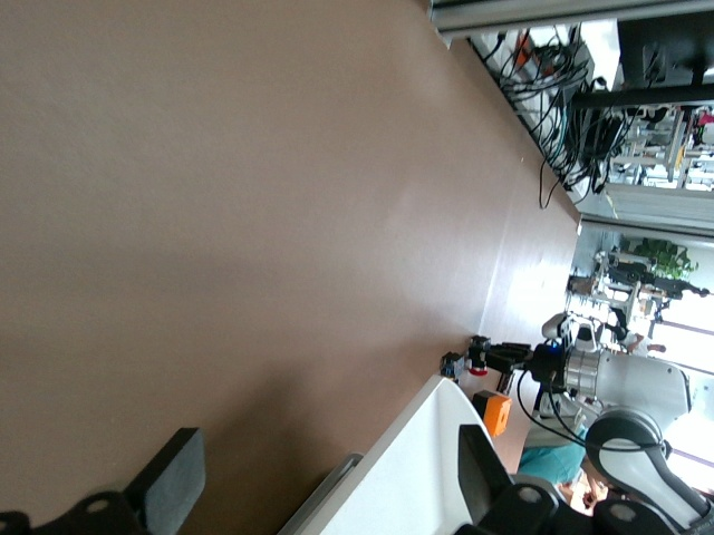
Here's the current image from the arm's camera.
How much more depth does the surface at column 295, row 64 have than the surface at column 55, row 415?
A: 0.164 m
B: 0.101 m
C: 0.062 m
D: 0.268 m
-> B
How much more depth does the surface at column 543, row 284 have than the surface at column 522, row 498?
A: 2.455 m
B: 0.303 m
C: 1.223 m
D: 0.609 m
-> C
How much more depth does the surface at column 460, row 41 have than the surface at column 366, row 495?
A: 0.124 m
B: 0.260 m
C: 0.544 m
D: 1.137 m
-> B
Estimate depth: the surface at column 307, row 20.
A: 0.549 m
B: 0.385 m
-> B
Measure the surface at column 295, row 64 to the surface at column 366, row 495, straight line.
A: 0.376 m
B: 0.640 m
-> A
